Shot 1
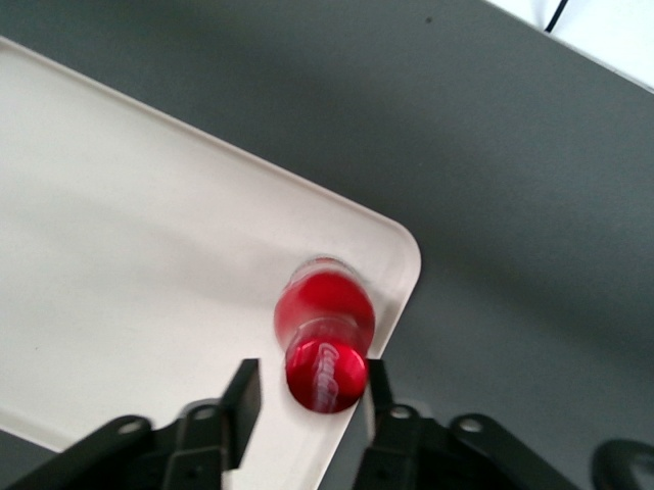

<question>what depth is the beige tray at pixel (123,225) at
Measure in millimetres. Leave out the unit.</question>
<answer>299</answer>
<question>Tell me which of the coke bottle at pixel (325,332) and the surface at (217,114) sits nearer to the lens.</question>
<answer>coke bottle at pixel (325,332)</answer>
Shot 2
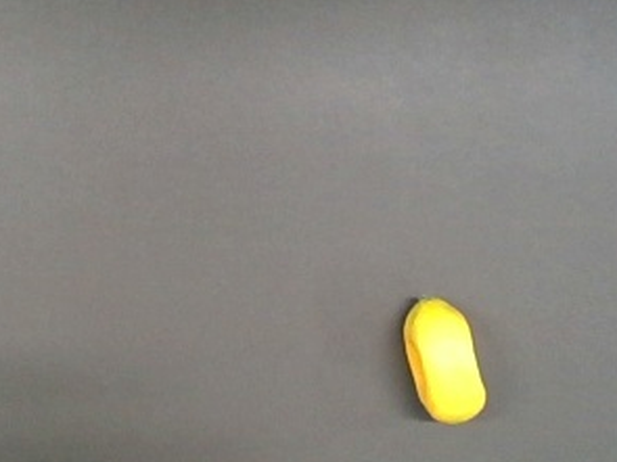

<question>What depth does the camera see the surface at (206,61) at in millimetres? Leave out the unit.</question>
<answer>553</answer>
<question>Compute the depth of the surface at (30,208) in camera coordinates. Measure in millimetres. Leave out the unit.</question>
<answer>549</answer>
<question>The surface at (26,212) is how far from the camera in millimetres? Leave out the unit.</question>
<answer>549</answer>
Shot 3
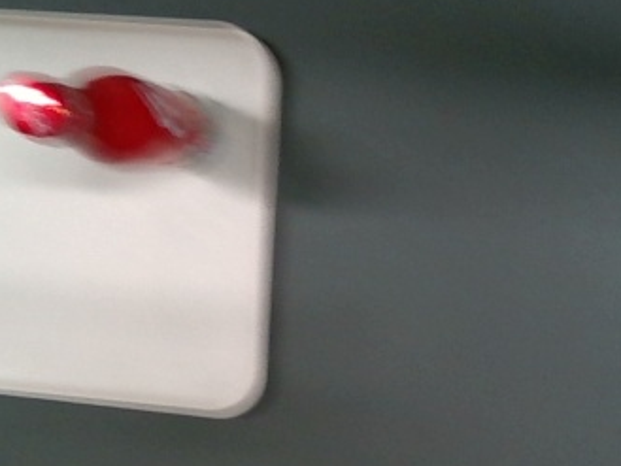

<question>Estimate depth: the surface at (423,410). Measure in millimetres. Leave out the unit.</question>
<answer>508</answer>
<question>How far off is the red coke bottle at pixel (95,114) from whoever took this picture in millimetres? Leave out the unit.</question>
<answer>393</answer>
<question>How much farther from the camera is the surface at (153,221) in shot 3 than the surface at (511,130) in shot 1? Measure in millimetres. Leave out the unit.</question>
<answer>218</answer>
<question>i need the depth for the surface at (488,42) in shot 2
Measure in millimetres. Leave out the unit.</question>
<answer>572</answer>
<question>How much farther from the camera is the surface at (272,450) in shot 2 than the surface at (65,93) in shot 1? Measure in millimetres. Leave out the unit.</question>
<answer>291</answer>
